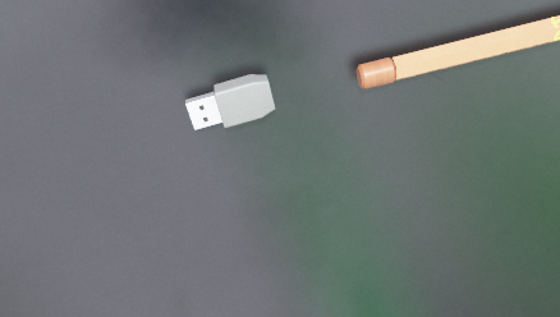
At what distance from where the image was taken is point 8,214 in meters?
0.23

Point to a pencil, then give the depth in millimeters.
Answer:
(528, 35), 216 millimeters

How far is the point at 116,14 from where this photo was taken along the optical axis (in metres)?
0.20

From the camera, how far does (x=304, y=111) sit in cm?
22.8

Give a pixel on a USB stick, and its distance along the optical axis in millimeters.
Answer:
(232, 102), 210 millimeters

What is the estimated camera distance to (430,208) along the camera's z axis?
0.861ft

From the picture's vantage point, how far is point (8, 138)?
0.697 feet

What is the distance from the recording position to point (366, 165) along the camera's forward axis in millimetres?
245

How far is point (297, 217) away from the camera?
0.25m

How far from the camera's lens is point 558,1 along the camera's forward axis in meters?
0.22
